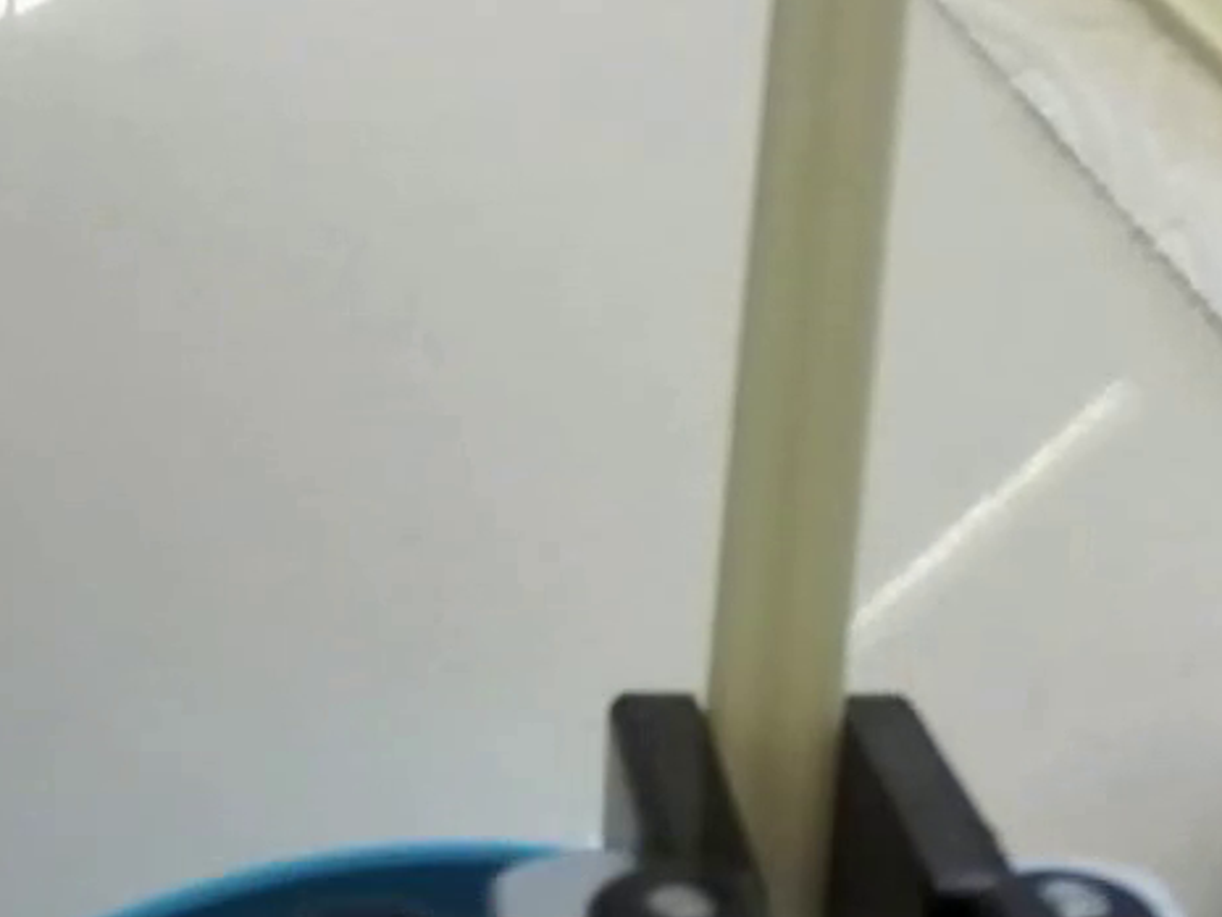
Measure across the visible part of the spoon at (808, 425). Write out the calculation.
Physical size ≈ 1.1 cm
Opposite edges: (730, 420), (869, 429)
Apparent size = √((869 − 730)² + (429 − 420)²) = 139 px
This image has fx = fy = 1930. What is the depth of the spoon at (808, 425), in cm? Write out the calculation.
Depth = focal length × physical size / apparent size = 1930 × 1.1 / 139 = 15.3 cm
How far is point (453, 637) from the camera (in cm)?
26.6
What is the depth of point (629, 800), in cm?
15.3
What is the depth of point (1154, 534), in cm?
28.1
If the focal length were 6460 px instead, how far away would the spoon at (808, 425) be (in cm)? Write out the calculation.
Depth = focal length × physical size / apparent size = 6460 × 1.1 / 139 = 51.1 cm
